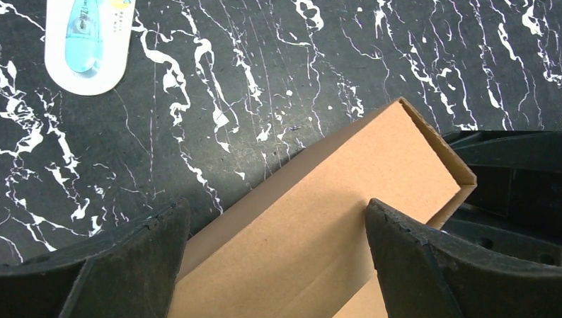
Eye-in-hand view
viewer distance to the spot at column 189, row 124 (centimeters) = 30.9
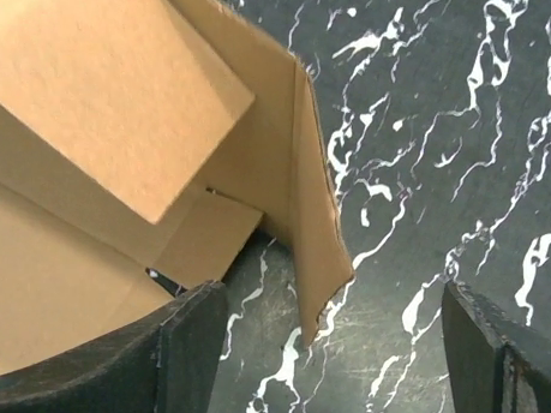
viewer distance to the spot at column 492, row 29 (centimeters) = 35.9
